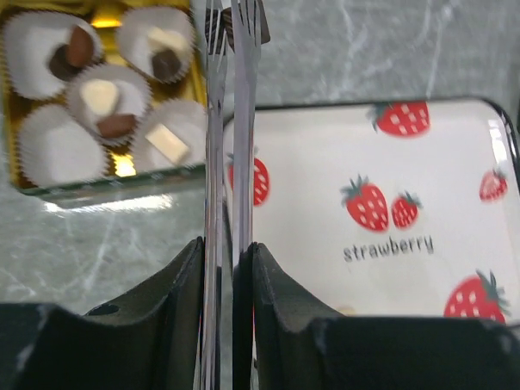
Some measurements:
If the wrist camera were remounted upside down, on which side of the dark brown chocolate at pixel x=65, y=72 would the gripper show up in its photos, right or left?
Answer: left
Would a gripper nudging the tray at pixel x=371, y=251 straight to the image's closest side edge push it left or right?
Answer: right
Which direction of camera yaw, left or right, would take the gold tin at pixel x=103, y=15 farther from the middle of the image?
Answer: right
